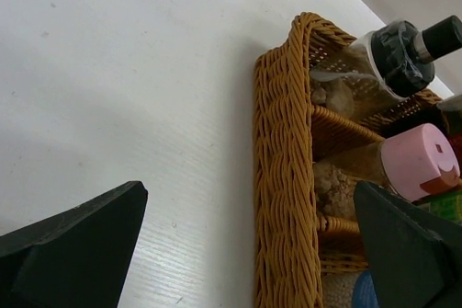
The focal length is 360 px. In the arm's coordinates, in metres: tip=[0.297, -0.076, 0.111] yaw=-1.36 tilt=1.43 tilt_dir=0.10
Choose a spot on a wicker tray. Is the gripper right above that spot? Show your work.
Wicker tray: pixel (304, 245)
Spot straight below the gripper: (149, 239)
Gap right in the picture ≈ 0.071 m
Gap up in the picture ≈ -0.005 m
Picture right, in the arm's axes = (cos(yaw), sin(yaw)) = (cos(-1.36), sin(-1.36)) = (0.209, -0.978)
Picture up, in the arm's axes = (-sin(yaw), cos(yaw)) = (0.978, 0.209)
Move = gap right * picture right + gap up * picture up = 0.071 * (0.209, -0.978) + (-0.005) * (0.978, 0.209) = (0.010, -0.070) m
New position = tip + move = (0.297, -0.076) + (0.010, -0.070) = (0.307, -0.146) m
Distance to move = sqrt(0.010^2 + (-0.070)^2) = 0.071 m
Lined up (within 0.02 m)? 0.071 >= 0.02, so no
